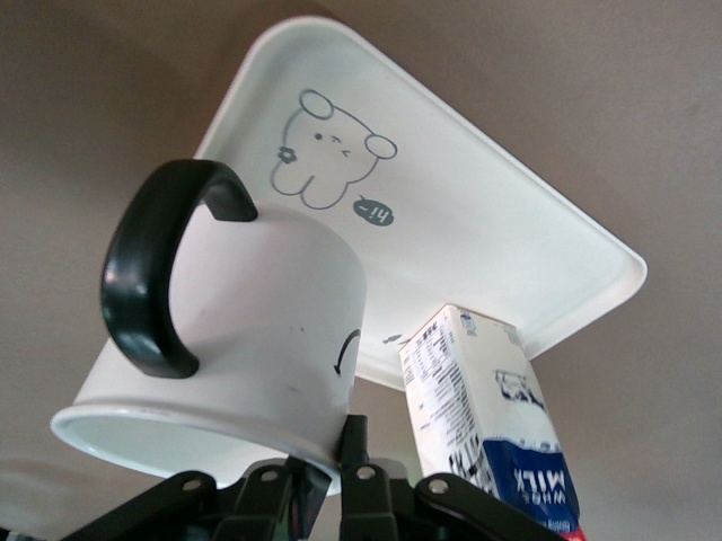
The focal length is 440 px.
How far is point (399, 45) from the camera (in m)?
0.205
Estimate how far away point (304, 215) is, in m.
0.163
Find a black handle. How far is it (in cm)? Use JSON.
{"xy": [147, 239], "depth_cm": 9.2}
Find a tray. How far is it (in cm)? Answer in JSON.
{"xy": [329, 132], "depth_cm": 23.1}
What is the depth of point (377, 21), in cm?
19.7
